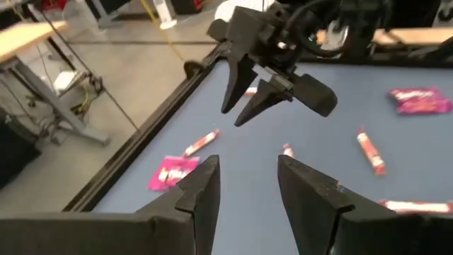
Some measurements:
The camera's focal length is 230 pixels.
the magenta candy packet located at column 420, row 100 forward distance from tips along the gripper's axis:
0.301 m.
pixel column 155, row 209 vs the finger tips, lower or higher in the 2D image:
Lower.
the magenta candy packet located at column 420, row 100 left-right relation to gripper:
Right.
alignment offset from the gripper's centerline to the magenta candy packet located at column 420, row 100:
0.330 m right, 0.033 m down.
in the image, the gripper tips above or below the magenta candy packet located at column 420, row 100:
Below.
